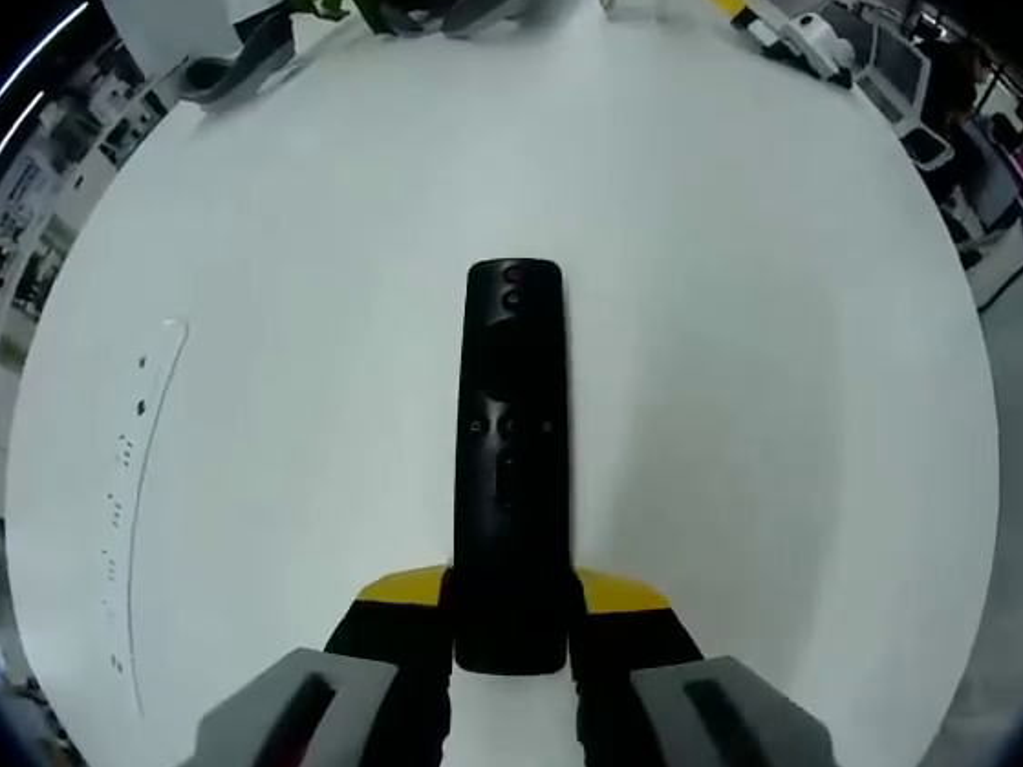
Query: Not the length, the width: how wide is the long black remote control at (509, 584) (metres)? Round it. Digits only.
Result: 0.04
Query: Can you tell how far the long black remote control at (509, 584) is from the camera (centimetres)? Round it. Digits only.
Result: 10
